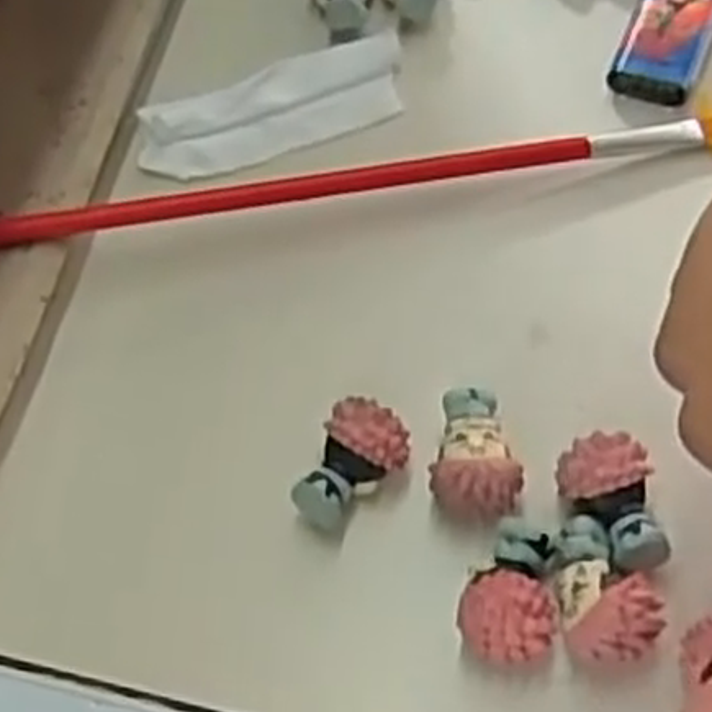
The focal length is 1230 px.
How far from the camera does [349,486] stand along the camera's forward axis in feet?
0.93

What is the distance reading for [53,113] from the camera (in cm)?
33.7

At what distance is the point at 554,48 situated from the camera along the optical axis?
35.7 centimetres

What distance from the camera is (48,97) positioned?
341 mm

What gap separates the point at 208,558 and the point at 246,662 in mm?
26

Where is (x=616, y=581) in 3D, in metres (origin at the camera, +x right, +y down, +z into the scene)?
(0.052, 0.044, 0.261)

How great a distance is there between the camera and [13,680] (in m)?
0.28

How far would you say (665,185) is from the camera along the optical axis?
1.080 feet

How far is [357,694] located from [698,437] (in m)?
0.11

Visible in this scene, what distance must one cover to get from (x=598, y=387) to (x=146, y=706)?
12.6cm

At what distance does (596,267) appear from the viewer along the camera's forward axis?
1.053 ft

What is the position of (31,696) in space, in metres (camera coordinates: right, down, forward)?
(-0.071, 0.073, 0.275)

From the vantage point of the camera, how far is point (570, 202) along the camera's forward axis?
33.0 centimetres

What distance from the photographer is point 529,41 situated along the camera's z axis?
360 mm

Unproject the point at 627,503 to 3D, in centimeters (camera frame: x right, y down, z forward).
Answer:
(5.7, 3.0, 27.4)
